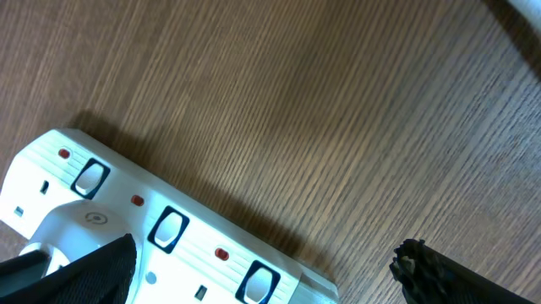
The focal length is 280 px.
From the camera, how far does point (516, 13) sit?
12.3 cm

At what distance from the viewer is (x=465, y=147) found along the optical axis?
0.428 ft

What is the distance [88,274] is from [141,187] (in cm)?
8.3

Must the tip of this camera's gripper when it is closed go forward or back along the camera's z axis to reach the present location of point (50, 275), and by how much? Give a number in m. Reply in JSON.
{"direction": "back", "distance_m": 0.030}

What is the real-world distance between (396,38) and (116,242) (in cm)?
14.8

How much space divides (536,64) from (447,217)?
0.08 m

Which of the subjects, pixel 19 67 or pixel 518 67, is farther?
pixel 19 67

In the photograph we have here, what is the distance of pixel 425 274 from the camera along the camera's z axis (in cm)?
7.9

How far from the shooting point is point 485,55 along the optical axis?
4.99 inches

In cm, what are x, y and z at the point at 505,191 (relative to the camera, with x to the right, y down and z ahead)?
(11.2, 1.9, 12.8)

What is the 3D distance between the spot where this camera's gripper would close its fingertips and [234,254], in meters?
0.05

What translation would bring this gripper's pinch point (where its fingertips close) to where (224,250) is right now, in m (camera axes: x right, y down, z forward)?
(-0.022, 0.016, 0.044)

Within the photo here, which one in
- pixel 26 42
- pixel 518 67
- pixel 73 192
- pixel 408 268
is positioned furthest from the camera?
pixel 26 42

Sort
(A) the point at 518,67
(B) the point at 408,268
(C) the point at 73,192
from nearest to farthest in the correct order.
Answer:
(B) the point at 408,268, (A) the point at 518,67, (C) the point at 73,192

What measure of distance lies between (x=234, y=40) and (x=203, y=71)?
0.03m

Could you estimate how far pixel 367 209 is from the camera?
142 mm

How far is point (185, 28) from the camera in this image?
0.16 m

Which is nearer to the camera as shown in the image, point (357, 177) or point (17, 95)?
point (357, 177)

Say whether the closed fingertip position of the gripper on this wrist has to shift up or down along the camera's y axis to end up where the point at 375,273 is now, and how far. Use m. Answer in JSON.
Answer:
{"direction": "down", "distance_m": 0.029}

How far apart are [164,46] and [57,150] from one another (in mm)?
86

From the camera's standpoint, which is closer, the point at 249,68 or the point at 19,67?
the point at 249,68

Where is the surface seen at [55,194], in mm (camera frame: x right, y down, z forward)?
(-121, 25, 154)

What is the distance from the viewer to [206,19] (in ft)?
0.51

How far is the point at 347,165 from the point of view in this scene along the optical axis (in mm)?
143

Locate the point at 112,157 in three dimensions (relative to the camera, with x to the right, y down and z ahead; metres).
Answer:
(-0.092, 0.004, 0.161)

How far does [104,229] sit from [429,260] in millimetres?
126

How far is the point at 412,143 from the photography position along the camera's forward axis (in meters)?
0.14
